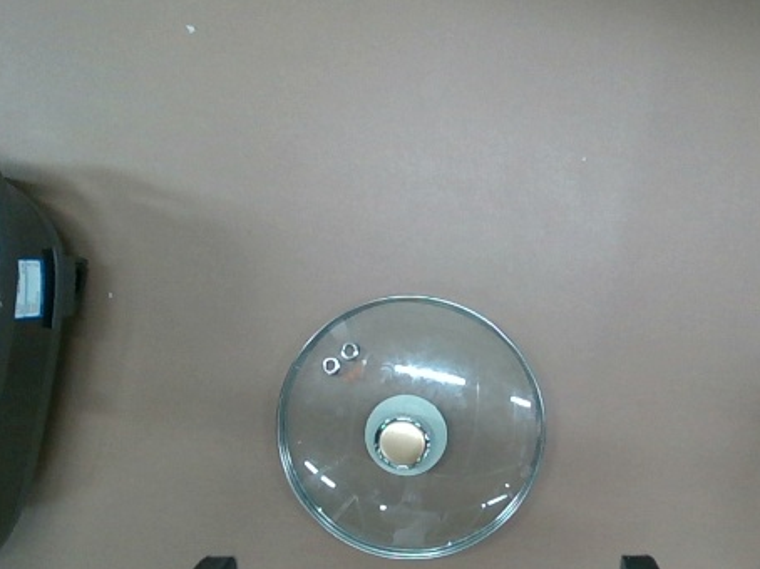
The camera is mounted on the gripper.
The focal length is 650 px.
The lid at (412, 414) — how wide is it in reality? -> Around 24.0 cm.
